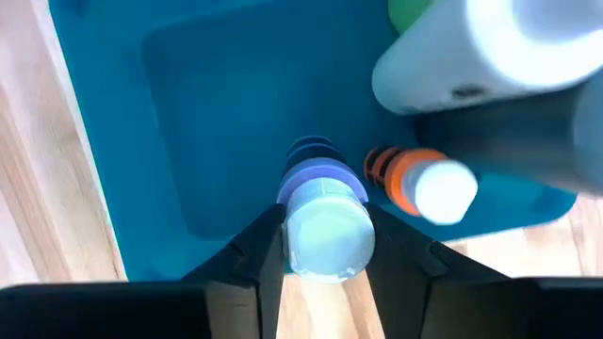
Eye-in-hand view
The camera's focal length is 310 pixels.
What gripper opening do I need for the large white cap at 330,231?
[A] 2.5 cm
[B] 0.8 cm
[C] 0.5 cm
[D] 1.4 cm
[A] 2.5 cm
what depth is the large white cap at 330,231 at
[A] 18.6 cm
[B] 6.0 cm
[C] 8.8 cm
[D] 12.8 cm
[C] 8.8 cm
